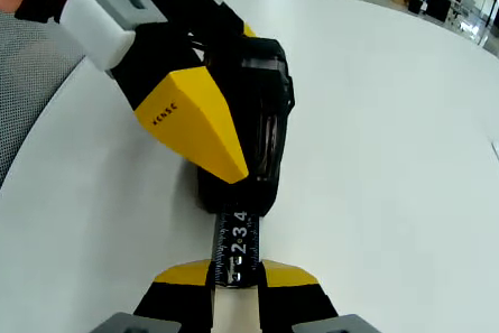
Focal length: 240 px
The black tape measure seen at column 236, row 227 has a width of 21 mm.
The estimated depth of the black tape measure seen at column 236, row 227 from the camera is 118 mm.
